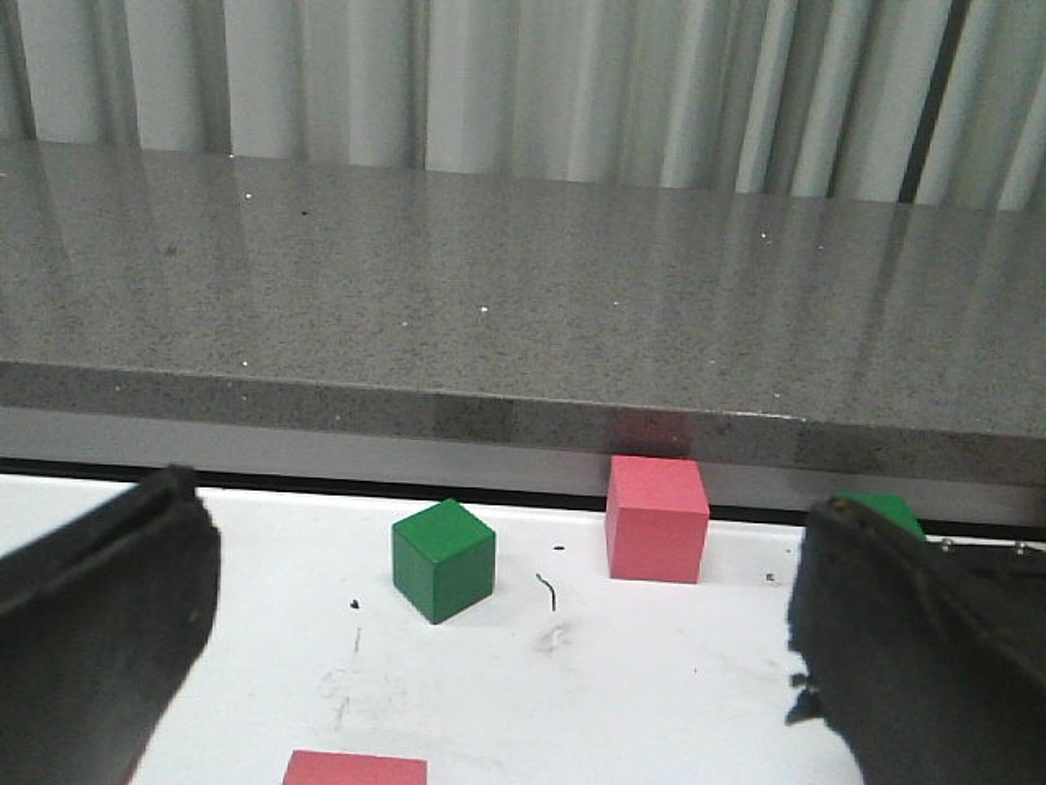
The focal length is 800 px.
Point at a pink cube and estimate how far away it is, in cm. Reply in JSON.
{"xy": [656, 497], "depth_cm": 52.6}
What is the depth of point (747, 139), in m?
1.090
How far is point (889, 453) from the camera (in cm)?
57.0
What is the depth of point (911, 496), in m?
0.586
